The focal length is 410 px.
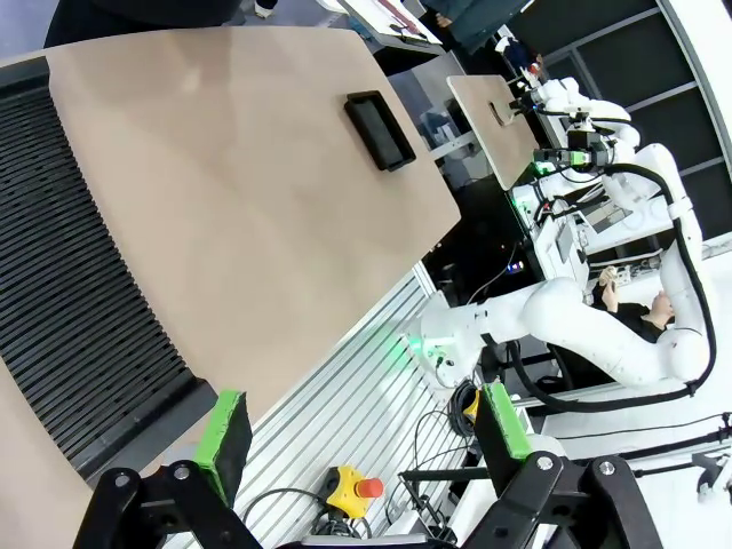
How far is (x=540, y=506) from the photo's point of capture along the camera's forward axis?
0.083 metres

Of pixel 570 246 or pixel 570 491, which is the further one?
pixel 570 246

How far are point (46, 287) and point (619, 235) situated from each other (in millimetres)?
4383

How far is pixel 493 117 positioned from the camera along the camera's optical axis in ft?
6.778

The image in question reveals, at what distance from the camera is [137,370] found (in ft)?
1.272

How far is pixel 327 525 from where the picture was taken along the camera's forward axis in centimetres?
65.7

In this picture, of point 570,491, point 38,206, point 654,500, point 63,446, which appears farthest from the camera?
point 654,500

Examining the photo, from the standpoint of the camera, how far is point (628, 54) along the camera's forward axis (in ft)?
10.881

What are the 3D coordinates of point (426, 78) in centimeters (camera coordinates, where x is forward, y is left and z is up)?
(345.4, -55.3, 184.7)

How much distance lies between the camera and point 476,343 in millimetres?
997

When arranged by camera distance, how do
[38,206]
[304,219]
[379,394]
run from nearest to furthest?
1. [38,206]
2. [304,219]
3. [379,394]

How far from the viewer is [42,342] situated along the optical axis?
0.320m

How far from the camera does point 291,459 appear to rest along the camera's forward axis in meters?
0.684

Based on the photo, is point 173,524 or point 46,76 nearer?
point 173,524

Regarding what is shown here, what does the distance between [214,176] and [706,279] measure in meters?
0.981

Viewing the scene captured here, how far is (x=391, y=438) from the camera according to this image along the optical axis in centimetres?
88.3

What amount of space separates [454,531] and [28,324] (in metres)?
0.947

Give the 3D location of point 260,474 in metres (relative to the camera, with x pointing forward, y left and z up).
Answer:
(0.632, 0.177, -0.325)

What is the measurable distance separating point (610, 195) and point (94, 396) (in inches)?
39.45

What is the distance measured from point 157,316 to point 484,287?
2.270 metres

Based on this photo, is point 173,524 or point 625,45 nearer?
point 173,524

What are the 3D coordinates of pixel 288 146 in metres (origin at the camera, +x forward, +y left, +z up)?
(0.682, 0.132, 0.231)

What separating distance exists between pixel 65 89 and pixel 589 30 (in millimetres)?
4751
